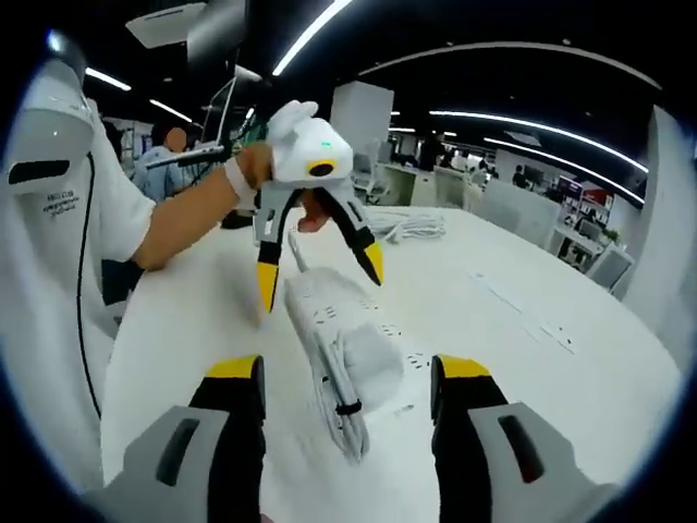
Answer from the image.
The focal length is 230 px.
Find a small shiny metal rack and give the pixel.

I'd need a view that shows the small shiny metal rack, and this one doesn't.

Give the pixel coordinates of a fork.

No fork in view, so I can't say.

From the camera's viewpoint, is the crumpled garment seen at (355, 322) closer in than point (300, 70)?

I can't spot any crumpled garment.

